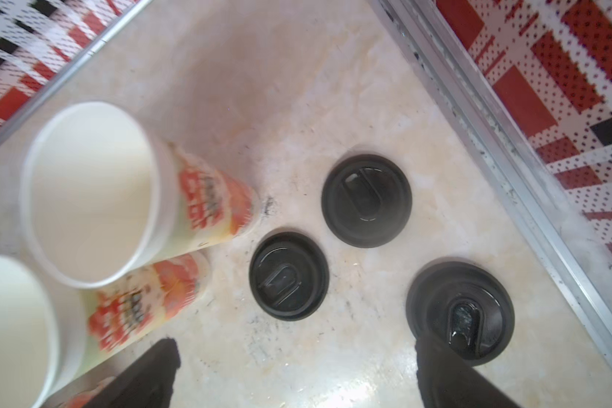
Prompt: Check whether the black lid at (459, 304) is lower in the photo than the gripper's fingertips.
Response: no

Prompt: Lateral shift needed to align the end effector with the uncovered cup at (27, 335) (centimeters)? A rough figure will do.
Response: left by 16 cm

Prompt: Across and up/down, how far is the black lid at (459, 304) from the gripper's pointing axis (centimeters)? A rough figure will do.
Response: right by 15 cm and down by 8 cm

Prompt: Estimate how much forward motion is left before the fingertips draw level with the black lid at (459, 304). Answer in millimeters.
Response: about 106 mm

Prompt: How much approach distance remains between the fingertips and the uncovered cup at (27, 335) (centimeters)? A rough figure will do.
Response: about 4 cm

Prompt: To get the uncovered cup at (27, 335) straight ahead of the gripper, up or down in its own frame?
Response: down

